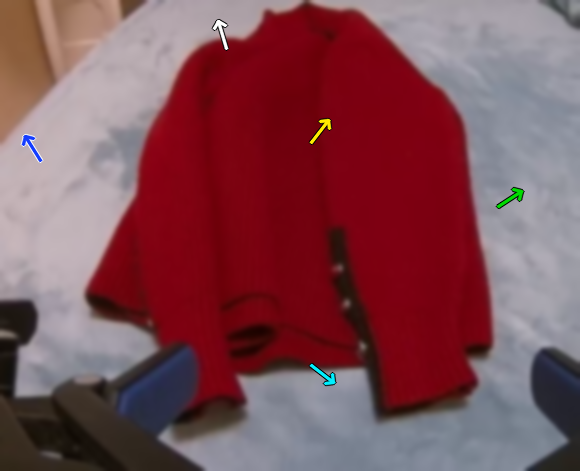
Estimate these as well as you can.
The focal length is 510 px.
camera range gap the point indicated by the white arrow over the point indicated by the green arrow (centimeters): 37.1
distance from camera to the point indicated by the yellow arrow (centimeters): 55.6
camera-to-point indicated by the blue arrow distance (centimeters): 63.5
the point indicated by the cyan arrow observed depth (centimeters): 36.0
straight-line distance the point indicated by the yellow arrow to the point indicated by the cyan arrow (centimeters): 30.3
